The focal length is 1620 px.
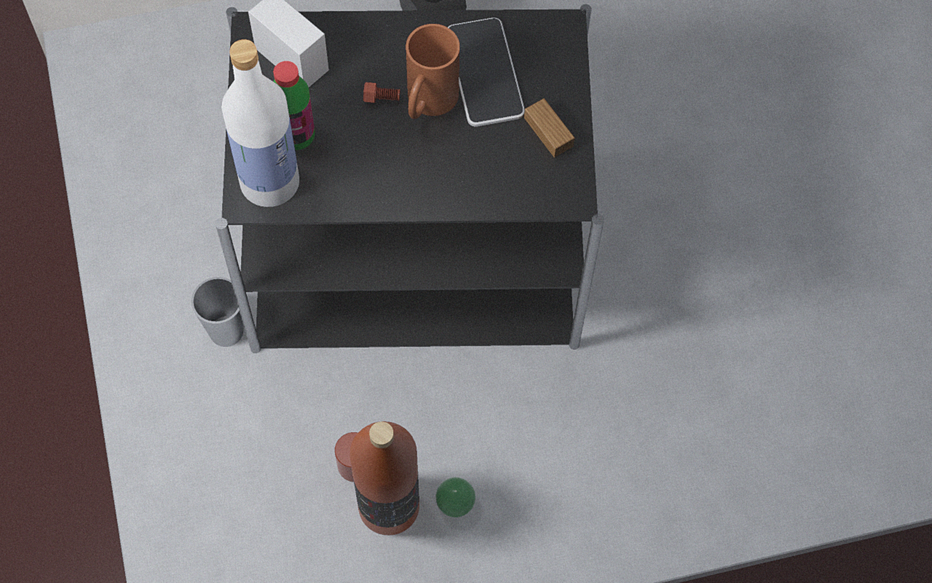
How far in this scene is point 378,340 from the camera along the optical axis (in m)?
2.429

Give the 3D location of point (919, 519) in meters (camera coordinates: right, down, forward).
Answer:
(0.651, 0.328, 2.331)

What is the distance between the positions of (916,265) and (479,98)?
2.630ft

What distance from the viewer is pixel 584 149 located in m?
2.102

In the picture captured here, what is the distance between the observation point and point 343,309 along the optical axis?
2450 mm

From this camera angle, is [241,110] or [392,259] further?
[392,259]

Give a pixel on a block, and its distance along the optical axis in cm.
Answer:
(549, 127), 208.7 cm

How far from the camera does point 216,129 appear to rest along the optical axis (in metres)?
2.582

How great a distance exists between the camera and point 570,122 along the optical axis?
2.118 m

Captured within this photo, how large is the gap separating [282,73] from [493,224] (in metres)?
0.444

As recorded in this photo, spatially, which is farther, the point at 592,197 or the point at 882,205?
the point at 882,205

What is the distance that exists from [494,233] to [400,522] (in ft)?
1.391

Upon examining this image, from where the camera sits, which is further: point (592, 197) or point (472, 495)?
point (472, 495)

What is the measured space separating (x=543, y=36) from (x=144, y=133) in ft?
2.431

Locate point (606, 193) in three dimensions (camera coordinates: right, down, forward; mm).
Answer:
(220, -153, 2544)

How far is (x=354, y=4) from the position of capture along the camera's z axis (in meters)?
2.684

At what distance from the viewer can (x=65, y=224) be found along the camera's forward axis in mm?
3284

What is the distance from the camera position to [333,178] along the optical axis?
2.080 metres
